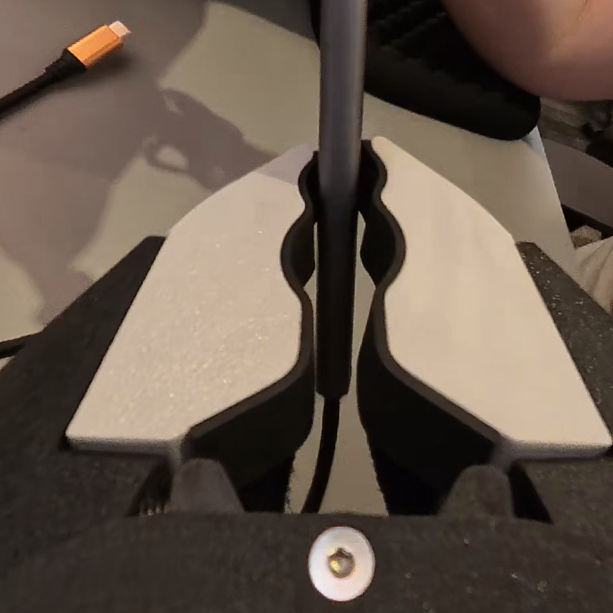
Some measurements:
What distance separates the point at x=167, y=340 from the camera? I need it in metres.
Estimated at 0.080 m.
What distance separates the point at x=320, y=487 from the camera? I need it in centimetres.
The camera is 21.8 cm from the point at x=320, y=487.
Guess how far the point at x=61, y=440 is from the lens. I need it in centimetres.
That's 7.1 cm.
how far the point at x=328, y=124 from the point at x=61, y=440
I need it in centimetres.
It's about 6.7 cm.
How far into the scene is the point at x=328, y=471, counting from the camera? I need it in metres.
Looks like 0.219 m.
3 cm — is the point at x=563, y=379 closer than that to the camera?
No
